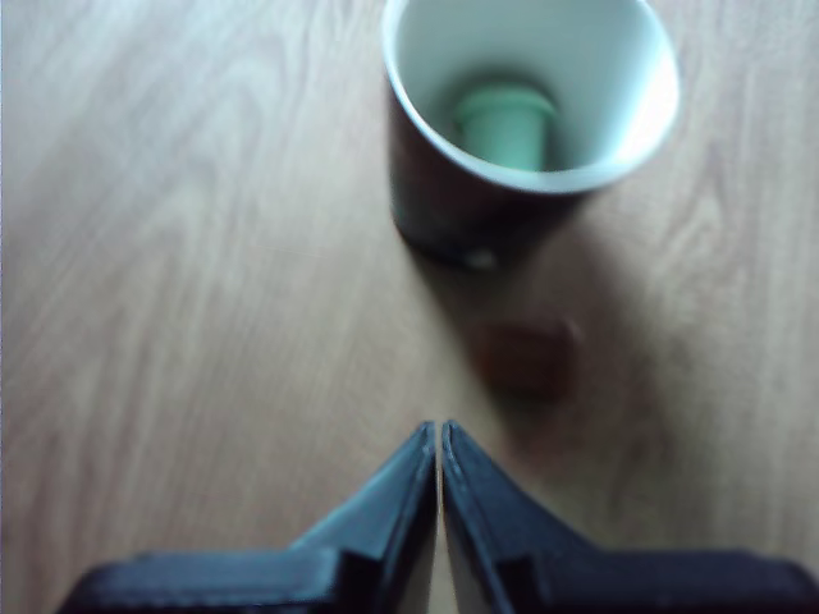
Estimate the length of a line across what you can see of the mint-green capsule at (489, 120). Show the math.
Actual span ≈ 3.4 cm
Edge pixels: (453, 113), (547, 133)
Span in the image = √((547 - 453)² + (133 - 113)²) = 96 px
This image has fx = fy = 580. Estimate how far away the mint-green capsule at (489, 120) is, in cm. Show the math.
Depth = focal length × actual span / span in the image = 580 × 3.4 / 96 = 20.5 cm
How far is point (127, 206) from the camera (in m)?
0.216
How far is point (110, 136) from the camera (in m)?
0.223
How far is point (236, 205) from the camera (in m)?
0.221
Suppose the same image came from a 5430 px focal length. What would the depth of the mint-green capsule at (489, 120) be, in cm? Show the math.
Depth = focal length × actual span / span in the image = 5430 × 3.4 / 96 = 192.3 cm
